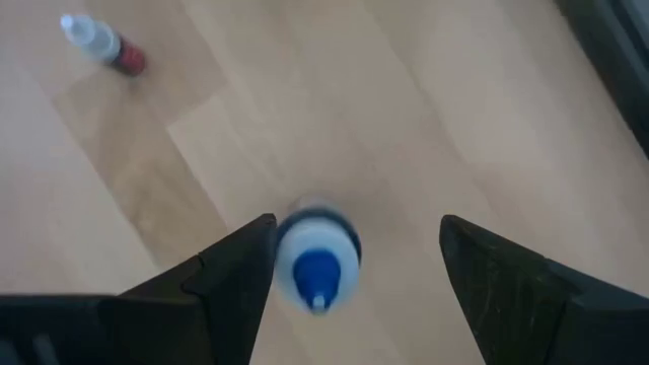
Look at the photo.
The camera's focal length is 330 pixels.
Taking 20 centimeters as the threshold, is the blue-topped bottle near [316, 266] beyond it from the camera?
No.
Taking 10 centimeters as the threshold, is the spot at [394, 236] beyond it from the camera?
Yes.
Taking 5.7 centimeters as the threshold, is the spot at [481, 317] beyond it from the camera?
Yes.
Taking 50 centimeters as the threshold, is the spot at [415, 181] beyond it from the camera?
No.
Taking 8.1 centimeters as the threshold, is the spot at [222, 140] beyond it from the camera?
Yes.
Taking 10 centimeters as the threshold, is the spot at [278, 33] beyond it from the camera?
Yes.
